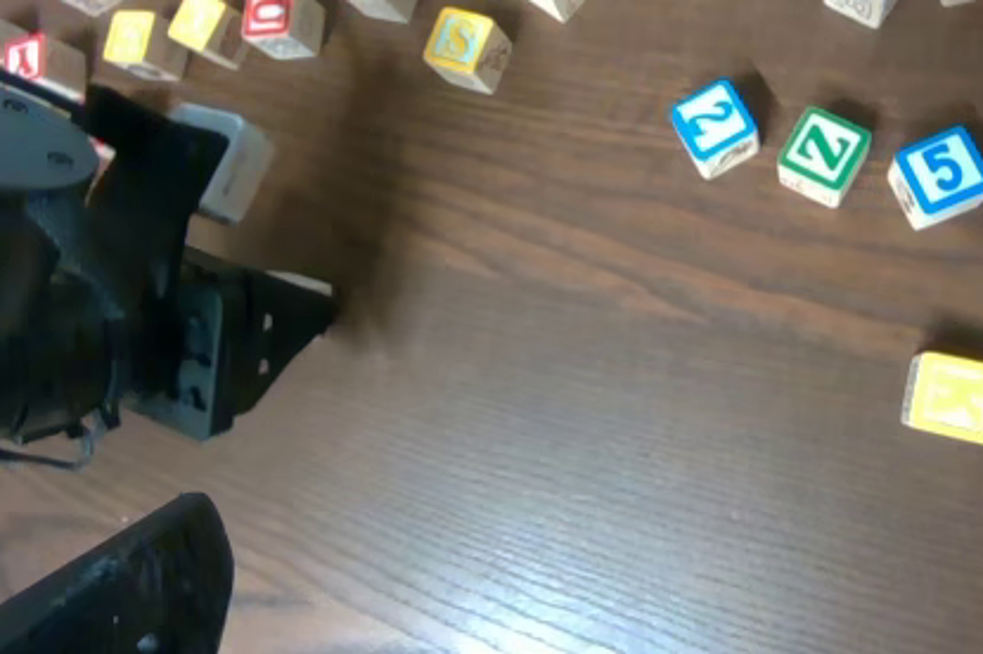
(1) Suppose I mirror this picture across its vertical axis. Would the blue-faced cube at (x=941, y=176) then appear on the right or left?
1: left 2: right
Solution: 1: left
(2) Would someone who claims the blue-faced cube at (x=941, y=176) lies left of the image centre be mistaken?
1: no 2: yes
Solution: 2: yes
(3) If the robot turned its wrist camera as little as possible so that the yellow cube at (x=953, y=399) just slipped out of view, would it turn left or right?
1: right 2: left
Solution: 2: left
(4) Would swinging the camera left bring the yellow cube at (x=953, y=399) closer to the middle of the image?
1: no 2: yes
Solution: 1: no
